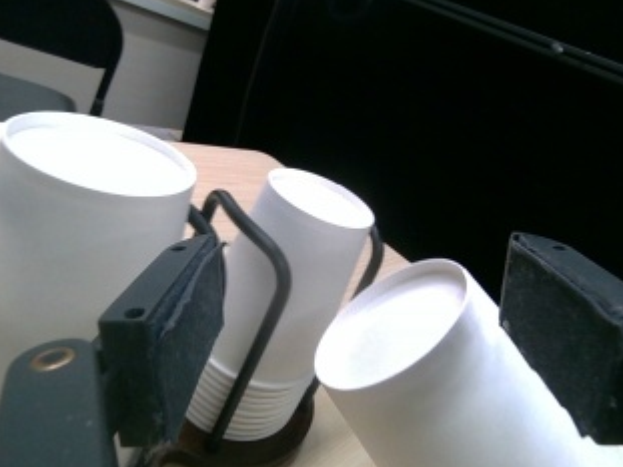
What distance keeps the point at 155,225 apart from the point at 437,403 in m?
0.09

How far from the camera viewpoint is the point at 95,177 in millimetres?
119

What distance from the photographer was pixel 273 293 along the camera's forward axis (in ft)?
0.64

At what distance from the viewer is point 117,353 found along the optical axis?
66mm

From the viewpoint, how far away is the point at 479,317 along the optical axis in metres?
0.11

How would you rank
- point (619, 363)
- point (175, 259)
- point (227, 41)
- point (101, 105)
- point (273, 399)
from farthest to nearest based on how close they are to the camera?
point (227, 41) → point (101, 105) → point (273, 399) → point (175, 259) → point (619, 363)

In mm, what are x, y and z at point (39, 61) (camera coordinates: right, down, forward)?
(-851, -539, 1369)

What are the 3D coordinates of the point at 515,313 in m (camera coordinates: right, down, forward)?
(0.048, 0.019, 0.101)

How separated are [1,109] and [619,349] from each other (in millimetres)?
1215

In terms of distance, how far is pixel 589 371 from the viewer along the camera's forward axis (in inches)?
2.77

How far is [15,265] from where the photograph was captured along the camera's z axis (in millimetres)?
118

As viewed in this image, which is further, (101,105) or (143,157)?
(101,105)

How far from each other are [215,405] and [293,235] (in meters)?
0.10

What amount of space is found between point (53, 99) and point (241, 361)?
3.930ft

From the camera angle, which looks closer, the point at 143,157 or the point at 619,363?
the point at 619,363

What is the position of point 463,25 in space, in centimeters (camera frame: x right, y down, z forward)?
(39.1, -53.5, 110.3)

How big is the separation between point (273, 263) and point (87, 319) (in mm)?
70

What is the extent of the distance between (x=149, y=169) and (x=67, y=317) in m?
0.05

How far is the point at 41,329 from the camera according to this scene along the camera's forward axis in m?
0.13

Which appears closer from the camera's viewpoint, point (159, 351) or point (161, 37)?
point (159, 351)

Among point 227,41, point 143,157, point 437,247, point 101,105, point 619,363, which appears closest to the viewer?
point 619,363

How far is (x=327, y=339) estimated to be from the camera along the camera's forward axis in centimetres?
14.5

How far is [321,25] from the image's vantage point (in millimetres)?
1387
